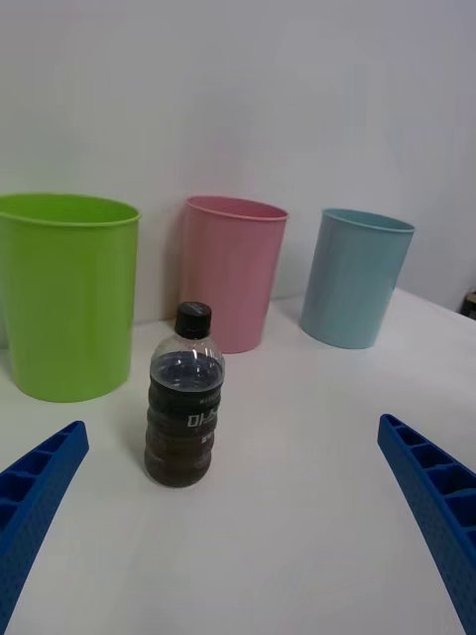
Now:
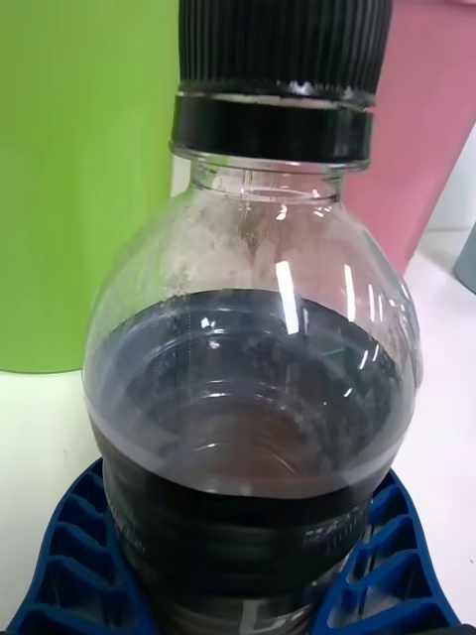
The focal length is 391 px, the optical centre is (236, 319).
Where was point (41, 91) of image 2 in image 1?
[91, 285]
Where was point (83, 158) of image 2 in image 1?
[104, 304]
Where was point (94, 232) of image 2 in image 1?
[106, 331]
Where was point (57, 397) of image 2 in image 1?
[89, 410]
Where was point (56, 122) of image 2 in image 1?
[95, 294]
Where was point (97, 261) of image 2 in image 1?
[106, 343]
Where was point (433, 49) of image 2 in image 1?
[246, 235]
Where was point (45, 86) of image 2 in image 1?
[93, 284]
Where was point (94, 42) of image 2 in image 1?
[110, 267]
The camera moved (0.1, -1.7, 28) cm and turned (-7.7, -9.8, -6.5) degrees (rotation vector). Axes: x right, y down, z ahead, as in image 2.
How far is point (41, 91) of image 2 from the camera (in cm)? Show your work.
Match in image 1: (91, 285)
Lens distortion: small
Without the rotation = (91, 285) rotated by (7.7, 9.8, 6.5) degrees = (168, 222)
Disparity in y = 222 - 91 = 131 px
Pixels from centre = 222 - 319 = -97 px
Depth = (focal length * move down - pixels from centre * move ahead) / disparity = (391 * (-1.7) - (-97) * 28) / 131 = (-664.7 - (-2716)) / 131 = 2051.3 / 131 = 15.7 cm
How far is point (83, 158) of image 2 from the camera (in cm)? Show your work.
Match in image 1: (104, 304)
Lens distortion: small
Without the rotation = (104, 304) rotated by (7.7, 9.8, 6.5) degrees = (179, 242)
Disparity in x = 179 - 83 = 96 px
Pixels from centre = 179 - 236 = -57 px
Depth = (focal length * move right - pixels from centre * move ahead) / disparity = (391 * 0.1 - (-57) * 28) / 96 = (39.1 - (-1596)) / 96 = 1635.1 / 96 = 17.0 cm
